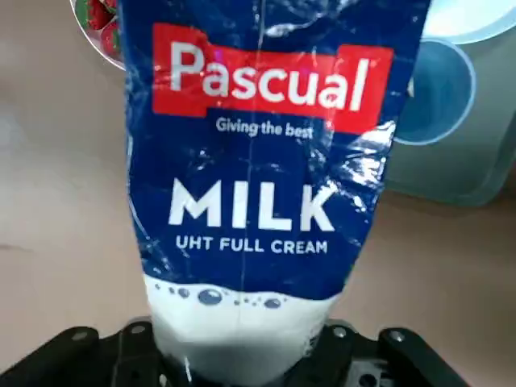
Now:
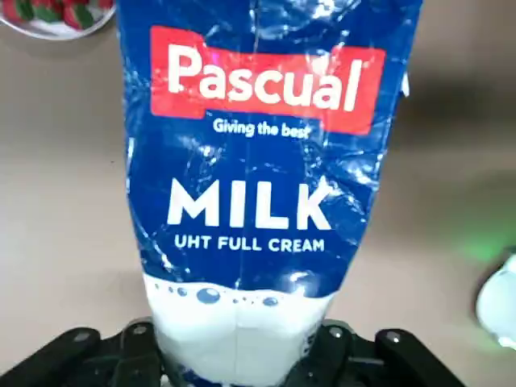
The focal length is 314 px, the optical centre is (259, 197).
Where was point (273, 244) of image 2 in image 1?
moved
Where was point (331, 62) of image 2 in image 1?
moved
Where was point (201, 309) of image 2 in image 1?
moved
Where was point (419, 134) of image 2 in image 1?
out of view
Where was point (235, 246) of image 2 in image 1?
moved
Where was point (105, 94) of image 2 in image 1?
hidden
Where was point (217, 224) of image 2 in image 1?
moved
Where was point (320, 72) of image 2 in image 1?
moved
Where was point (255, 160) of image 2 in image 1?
moved
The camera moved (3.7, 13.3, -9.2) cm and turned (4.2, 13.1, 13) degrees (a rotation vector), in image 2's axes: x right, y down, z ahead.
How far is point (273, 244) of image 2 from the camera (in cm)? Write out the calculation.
In image 1: it moved, so can't triangulate
Depth by eye ≈ 8.2 cm
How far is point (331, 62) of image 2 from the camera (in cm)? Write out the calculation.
In image 1: it moved, so can't triangulate
Depth by eye ≈ 7.0 cm
